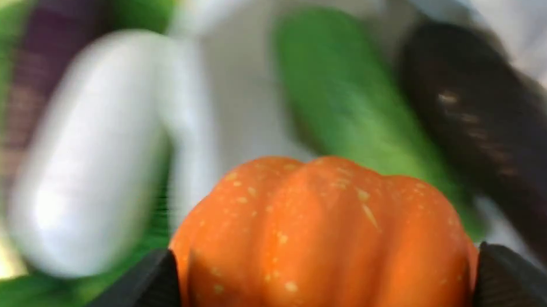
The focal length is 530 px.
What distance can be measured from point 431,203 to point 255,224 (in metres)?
0.04

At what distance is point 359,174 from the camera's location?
11.2cm

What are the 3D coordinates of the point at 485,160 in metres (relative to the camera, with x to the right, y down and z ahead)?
(0.088, 0.003, 0.214)

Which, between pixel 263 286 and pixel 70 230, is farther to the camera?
pixel 70 230

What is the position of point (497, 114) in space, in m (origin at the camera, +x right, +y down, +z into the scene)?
(0.094, -0.016, 0.217)

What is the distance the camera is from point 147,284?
0.10 m

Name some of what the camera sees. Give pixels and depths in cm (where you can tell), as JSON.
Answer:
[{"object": "green cucumber", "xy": [356, 94]}, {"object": "dark eggplant", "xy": [508, 152], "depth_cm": 21.1}]

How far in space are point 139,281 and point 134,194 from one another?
0.16 meters

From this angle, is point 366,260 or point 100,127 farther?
point 100,127

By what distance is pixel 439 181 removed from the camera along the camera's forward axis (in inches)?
8.70

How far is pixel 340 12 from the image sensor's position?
238 millimetres

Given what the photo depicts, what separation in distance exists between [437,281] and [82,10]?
0.727 feet

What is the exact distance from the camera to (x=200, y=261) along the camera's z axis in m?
0.10

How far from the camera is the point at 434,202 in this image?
0.11 m

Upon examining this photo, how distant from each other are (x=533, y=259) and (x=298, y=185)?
0.15m

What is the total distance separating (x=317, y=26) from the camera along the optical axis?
23.6 centimetres

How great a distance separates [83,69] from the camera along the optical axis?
0.25 meters
